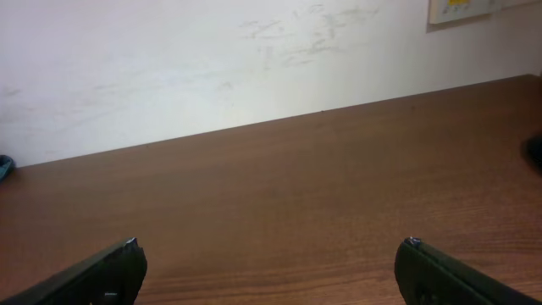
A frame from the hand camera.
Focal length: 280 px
From the camera, how far is the point at column 212, row 48?
Maybe 21.7 inches.
For this image, determine the depth of the point at column 101, row 226.
About 16.1 inches from the camera.
How far does the point at column 270, row 229 lie from the point of view of this shot?
The point at column 270, row 229 sits about 13.4 inches away.
How long would a straight line from the point at column 220, row 169 to the point at column 395, row 48 be?
~16.7 inches
How far is the point at column 229, row 180 from the point at column 190, row 31?
Straight line: 12.0 inches.
